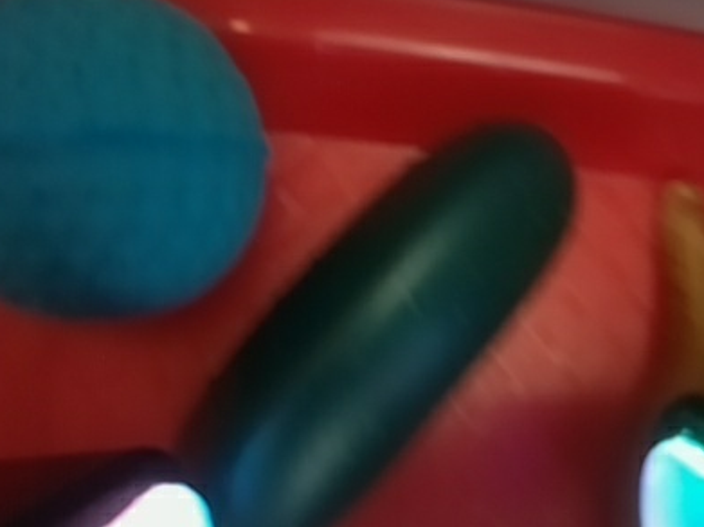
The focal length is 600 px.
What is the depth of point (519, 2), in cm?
8.7
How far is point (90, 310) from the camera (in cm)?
6.4
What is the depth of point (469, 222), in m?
0.073
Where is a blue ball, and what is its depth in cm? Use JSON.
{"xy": [80, 142], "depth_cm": 5.5}
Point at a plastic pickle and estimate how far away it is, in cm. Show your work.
Location: (386, 331)
Edges: (220, 525), (538, 133)
Span in pixels = √((538 - 220)² + (525 - 133)²) = 505 px
True span ≈ 6.3 cm
Distance = focal length · true span / span in pixels = 600 · 6.3 / 505 = 7.5 cm
